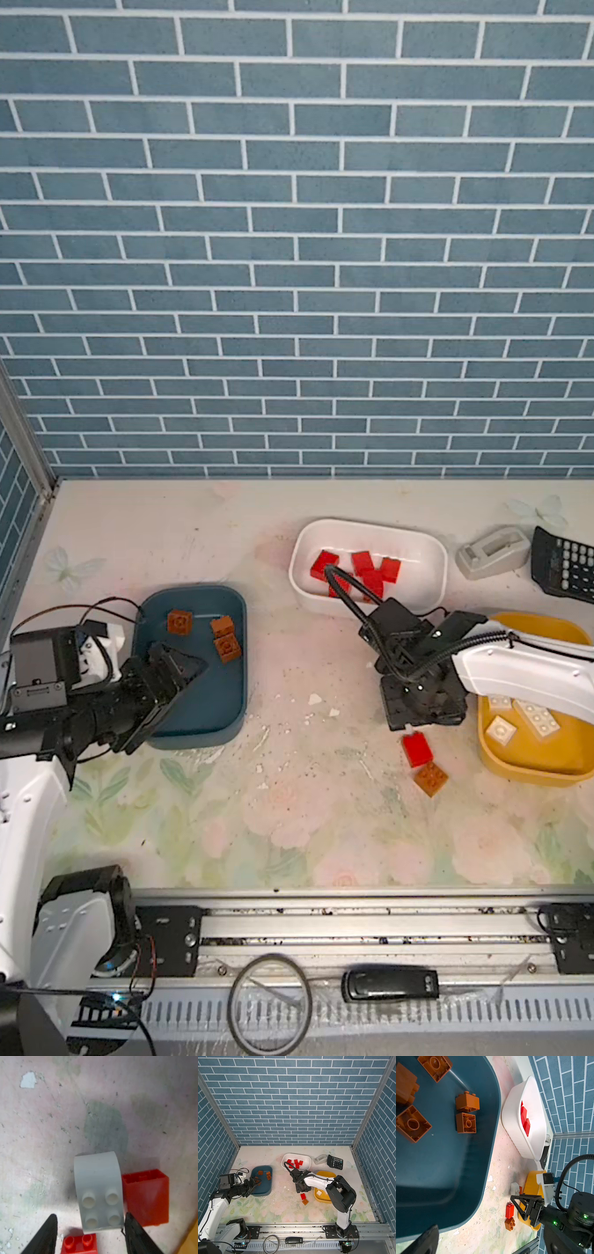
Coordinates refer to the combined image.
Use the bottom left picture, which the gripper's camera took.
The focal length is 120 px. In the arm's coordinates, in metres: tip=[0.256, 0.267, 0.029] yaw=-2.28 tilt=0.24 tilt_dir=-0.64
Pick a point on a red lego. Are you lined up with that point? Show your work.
Red lego: at (145, 1198)
Going straight down, the gripper lands at: (87, 1219)
Error right in the image ≈ 0.043 m
Error up in the image ≈ 0.016 m
Image right, in the arm's axes = (cos(yaw), sin(yaw)) = (cos(-2.28), sin(-2.28)) = (-0.651, -0.759)
Image up, in the arm's axes = (-sin(yaw), cos(yaw)) = (0.759, -0.651)
Move = error right · image right + error up · image up = 0.043 · (-0.651, -0.759) + 0.016 · (0.759, -0.651) = (-0.016, -0.043) m
Goal = tip + move = (0.256, 0.267) + (-0.016, -0.043) = (0.240, 0.224) m
Length of the move = √((-0.016)² + (-0.043)²) = 0.046 m
Lined up (within 0.02 m)? 0.046 ≥ 0.02, so no
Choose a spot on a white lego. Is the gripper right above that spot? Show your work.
White lego: at (98, 1192)
Going straight down, the gripper lands at: (87, 1219)
Error right in the image ≈ 0.008 m
Error up in the image ≈ 0.025 m
Image right, in the arm's axes = (cos(yaw), sin(yaw)) = (cos(-2.28), sin(-2.28)) = (-0.651, -0.759)
Image up, in the arm's axes = (-sin(yaw), cos(yaw)) = (0.759, -0.651)
Move = error right · image right + error up · image up = 0.008 · (-0.651, -0.759) + 0.025 · (0.759, -0.651) = (0.014, -0.022) m
Goal = tip + move = (0.256, 0.267) + (0.014, -0.022) = (0.270, 0.245) m
Length of the move = √(0.014² + (-0.022)²) = 0.026 m
Lined up (within 0.02 m)? 0.026 ≥ 0.02, so no
